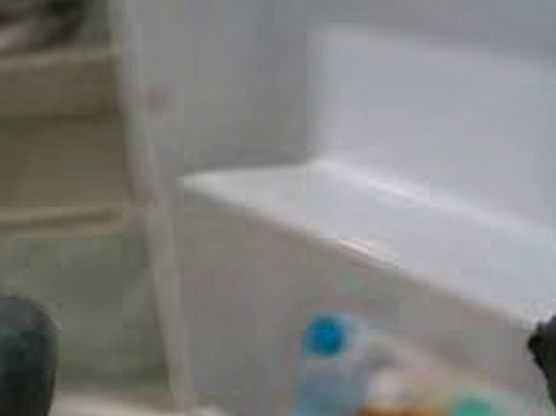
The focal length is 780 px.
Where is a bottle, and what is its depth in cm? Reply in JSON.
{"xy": [328, 395], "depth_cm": 55.9}
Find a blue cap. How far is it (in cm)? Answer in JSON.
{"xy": [324, 338], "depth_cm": 55.8}
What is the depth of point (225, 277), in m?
0.573
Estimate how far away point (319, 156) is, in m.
0.503
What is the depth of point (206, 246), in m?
0.556
